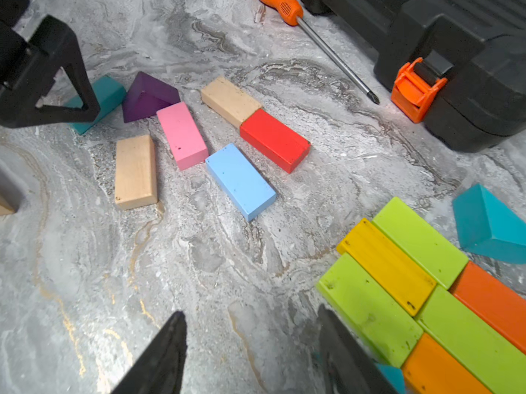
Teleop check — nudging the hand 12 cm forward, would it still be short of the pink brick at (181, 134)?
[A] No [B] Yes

B

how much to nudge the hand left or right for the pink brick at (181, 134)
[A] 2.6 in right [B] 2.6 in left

B

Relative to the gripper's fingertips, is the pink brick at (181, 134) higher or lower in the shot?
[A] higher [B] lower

A

